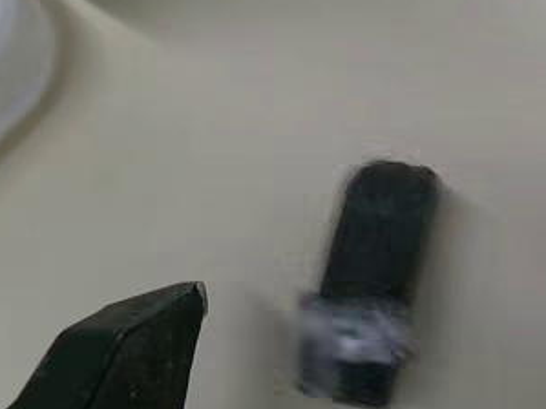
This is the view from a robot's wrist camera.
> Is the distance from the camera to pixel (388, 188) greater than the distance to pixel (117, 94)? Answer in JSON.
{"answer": false}
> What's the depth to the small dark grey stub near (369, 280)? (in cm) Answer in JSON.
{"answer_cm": 11.0}
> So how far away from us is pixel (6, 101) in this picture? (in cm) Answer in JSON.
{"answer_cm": 14.5}
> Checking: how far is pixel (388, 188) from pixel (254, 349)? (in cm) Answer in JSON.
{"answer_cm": 3.5}
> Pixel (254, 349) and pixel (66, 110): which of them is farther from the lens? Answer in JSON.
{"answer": "pixel (66, 110)"}
